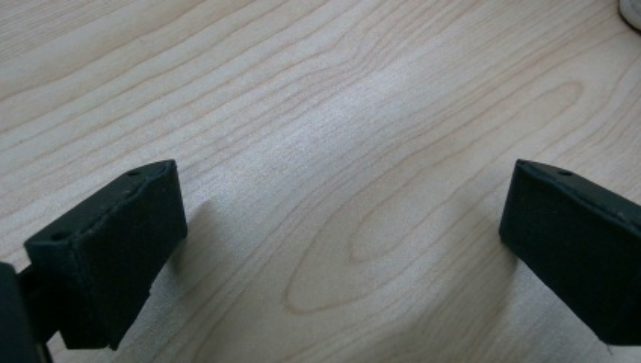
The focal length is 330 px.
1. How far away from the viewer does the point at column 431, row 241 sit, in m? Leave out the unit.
0.095
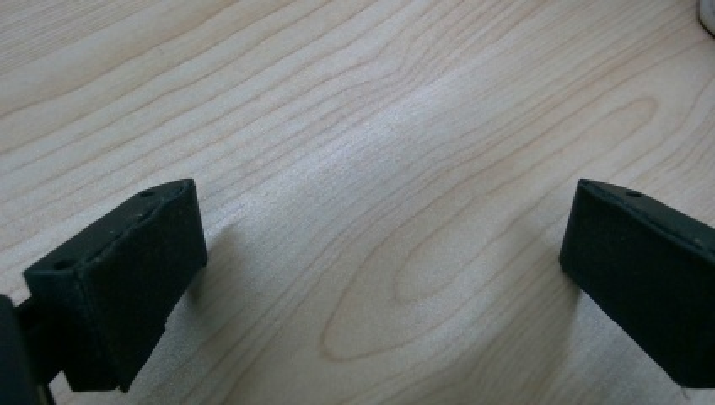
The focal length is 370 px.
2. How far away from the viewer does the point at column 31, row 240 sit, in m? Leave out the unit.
0.095
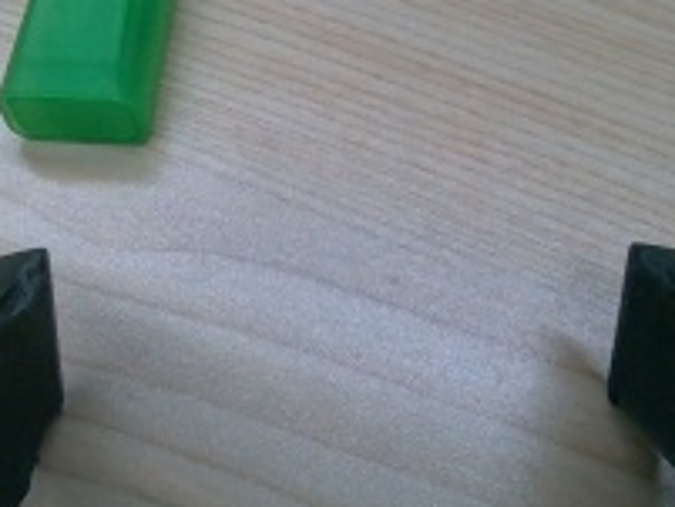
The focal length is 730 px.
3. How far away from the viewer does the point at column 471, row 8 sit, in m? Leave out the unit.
0.144
